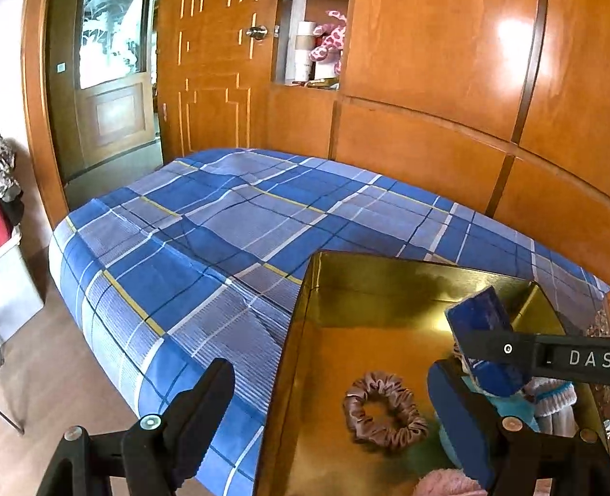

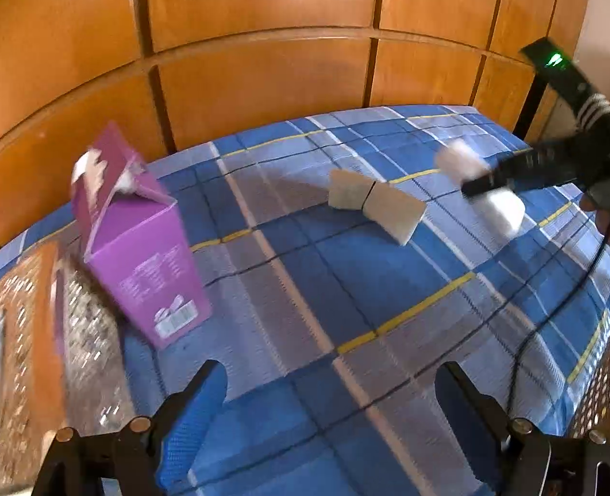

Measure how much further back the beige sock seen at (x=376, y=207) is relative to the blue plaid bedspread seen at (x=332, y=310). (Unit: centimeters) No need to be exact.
6
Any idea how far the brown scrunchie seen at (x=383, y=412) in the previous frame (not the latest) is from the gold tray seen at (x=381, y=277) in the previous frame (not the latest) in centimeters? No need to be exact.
15
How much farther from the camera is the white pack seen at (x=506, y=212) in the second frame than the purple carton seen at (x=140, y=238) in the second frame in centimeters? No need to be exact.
7
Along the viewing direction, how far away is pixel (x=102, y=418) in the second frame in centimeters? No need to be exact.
12
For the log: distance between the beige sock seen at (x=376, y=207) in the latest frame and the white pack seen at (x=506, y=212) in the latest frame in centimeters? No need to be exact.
13
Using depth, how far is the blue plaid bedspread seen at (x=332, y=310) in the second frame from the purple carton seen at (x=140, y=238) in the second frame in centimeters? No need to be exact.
16
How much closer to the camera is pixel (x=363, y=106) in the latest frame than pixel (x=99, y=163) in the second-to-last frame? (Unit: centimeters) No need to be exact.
202
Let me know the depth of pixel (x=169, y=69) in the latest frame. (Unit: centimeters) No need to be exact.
34
